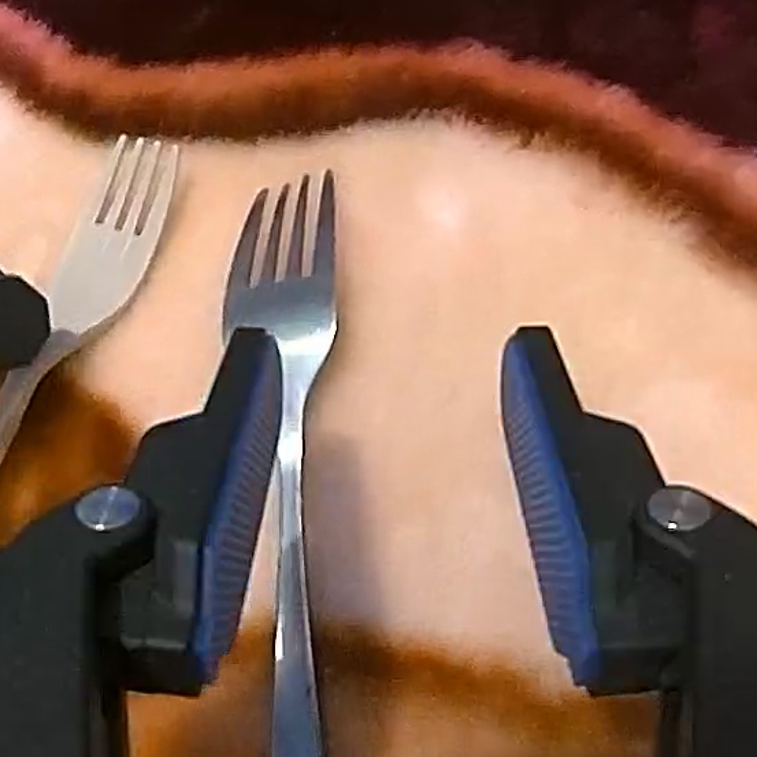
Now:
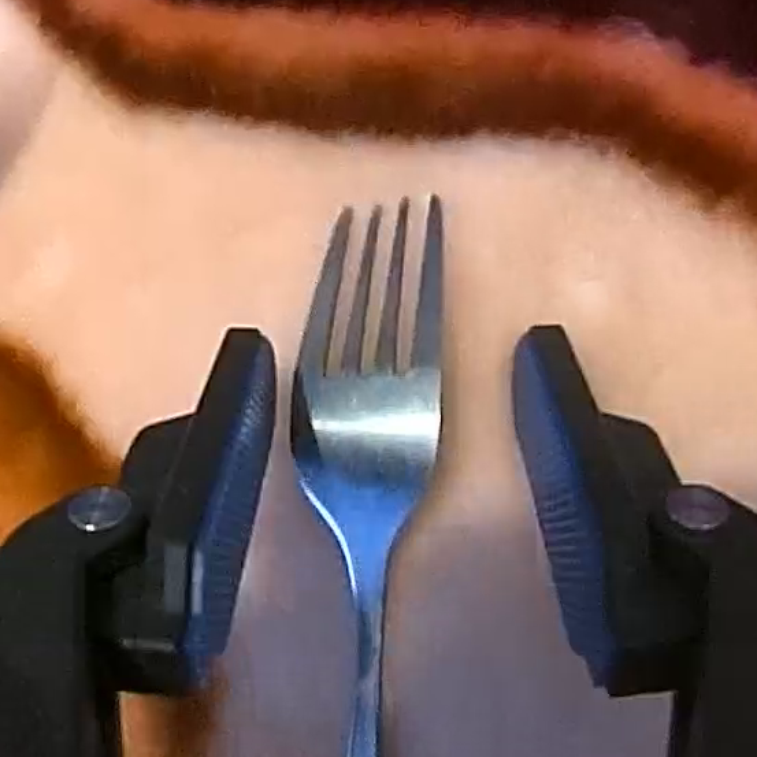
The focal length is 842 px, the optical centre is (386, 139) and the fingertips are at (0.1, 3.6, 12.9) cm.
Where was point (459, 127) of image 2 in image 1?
[343, 121]
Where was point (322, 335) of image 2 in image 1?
[244, 270]
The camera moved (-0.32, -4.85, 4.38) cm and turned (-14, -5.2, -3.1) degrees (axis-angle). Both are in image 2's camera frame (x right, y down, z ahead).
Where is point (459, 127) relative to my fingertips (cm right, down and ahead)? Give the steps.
Match in image 1: (343, 121)
Lens distortion: small
Without the rotation = (343, 121) rotated by (14, 5.2, 3.1) degrees = (426, -90)
Disparity in y = -90 - 127 = -217 px
Pixels from centre = -90 - 139 = -229 px
Depth = (focal length · move down - pixels from centre · move ahead) / disparity = (842 · (-4.85) - (-229) · 4.38) / (-217) = (-4083.7 - (-1003.02)) / (-217) = -3080.68 / (-217) = 14.2 cm
Right of the camera = (x - centre x) · depth / focal length = (459 - 386) · 14.2 / 842 = 1.2 cm
Down from the camera = (y - centre y) · depth / focal length = (127 - 139) · 14.2 / 842 = -0.2 cm
Offset = (right, down, depth) - fingertips = (1.2, -0.2, 14.2) - (0.1, 3.6, 12.9) = (1.1, -3.8, 1.3) cm
If I closed now, would that point be between the fingertips? no
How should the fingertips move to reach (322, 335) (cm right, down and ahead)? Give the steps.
Match in image 1: (244, 270)
Lens distortion: small
Without the rotation = (244, 270) rotated by (14, 5.2, 3.1) degrees = (321, 57)
Disparity in y = 57 - 335 = -278 px
Pixels from centre = 57 - 139 = -82 px
Depth = (focal length · move down - pixels from centre · move ahead) / disparity = (842 · (-4.85) - (-82) · 4.38) / (-278) = (-4083.7 - (-359.16)) / (-278) = -3724.54 / (-278) = 13.4 cm
Right of the camera = (x - centre x) · depth / focal length = (322 - 386) · 13.4 / 842 = -1.0 cm
Down from the camera = (y - centre y) · depth / focal length = (335 - 139) · 13.4 / 842 = 3.1 cm
Offset = (right, down, depth) - fingertips = (-1.0, 3.1, 13.4) - (0.1, 3.6, 12.9) = (-1.1, -0.5, 0.5) cm
If I closed now, would that point be between the fingertips? maybe
